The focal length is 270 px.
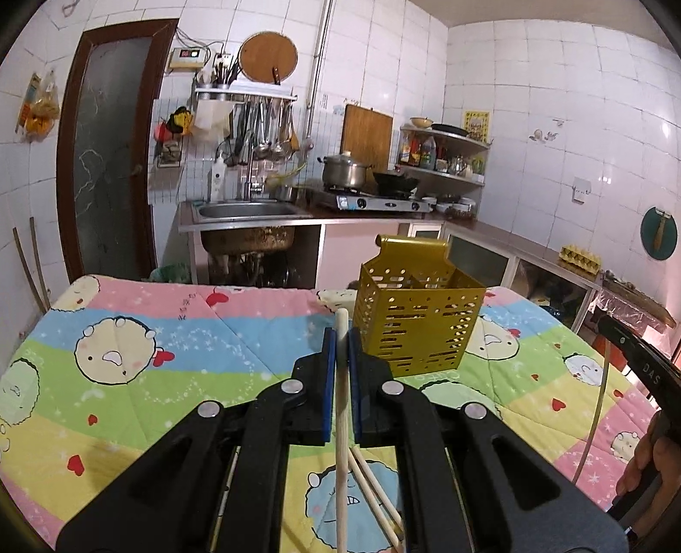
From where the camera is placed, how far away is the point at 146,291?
0.394 meters

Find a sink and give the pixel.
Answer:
(248,210)

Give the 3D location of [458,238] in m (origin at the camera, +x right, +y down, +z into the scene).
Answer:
(0.745, -0.241, 1.565)

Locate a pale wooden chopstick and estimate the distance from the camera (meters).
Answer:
[341,427], 0.111 meters

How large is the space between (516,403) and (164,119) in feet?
5.557

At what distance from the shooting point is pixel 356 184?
1.377 m

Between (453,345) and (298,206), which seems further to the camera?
(298,206)

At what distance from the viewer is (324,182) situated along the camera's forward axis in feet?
4.571

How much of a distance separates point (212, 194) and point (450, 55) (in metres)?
2.447

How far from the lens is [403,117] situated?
1813mm

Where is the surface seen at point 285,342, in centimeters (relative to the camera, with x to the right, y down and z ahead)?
(-7.5, 9.0, 35.4)

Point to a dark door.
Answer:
[107,168]

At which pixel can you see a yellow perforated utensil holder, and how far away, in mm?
(417, 315), 292 mm

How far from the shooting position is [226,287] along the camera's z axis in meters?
0.459

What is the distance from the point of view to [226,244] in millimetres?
1034

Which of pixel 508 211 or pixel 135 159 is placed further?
pixel 508 211

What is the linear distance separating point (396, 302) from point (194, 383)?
246mm

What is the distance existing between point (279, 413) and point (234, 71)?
5.343 feet

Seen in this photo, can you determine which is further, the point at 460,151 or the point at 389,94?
the point at 460,151

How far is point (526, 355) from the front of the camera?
35.7cm

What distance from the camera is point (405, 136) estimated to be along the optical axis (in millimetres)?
1871

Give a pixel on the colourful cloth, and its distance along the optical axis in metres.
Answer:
(168, 349), 0.292 metres
